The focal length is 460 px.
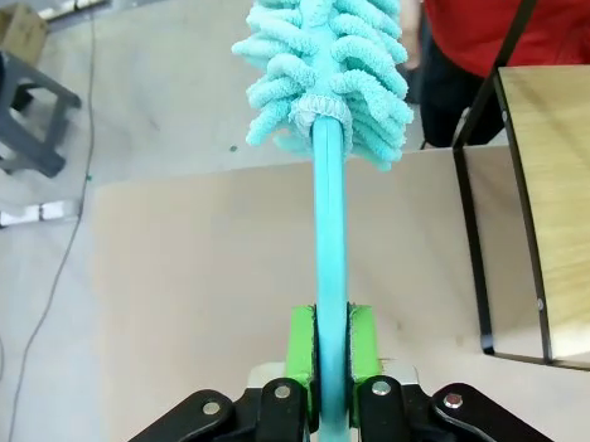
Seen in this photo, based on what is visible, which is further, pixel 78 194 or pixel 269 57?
pixel 78 194

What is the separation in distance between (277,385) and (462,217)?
1.185 ft

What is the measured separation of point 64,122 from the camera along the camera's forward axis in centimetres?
158.4

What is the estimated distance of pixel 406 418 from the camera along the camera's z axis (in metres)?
0.09

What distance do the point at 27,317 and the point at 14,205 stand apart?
0.43 metres

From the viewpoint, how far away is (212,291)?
442 millimetres

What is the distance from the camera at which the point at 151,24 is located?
5.551ft

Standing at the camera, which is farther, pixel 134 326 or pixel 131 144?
pixel 131 144

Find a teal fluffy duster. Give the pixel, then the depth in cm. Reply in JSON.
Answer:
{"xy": [324, 17], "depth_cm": 14.7}

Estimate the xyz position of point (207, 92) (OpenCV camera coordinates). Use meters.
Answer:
(-0.316, -0.456, 1.571)

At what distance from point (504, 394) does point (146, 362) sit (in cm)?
35.1

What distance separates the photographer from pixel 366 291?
42.1 centimetres

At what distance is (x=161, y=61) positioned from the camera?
64.32 inches

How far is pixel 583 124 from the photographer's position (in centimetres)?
26.7

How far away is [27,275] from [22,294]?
0.07 m

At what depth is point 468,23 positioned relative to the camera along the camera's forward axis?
19.46 inches

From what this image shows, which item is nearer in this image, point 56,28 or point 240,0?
point 240,0

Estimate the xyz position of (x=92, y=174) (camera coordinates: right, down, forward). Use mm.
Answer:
(-735, -163, 1545)
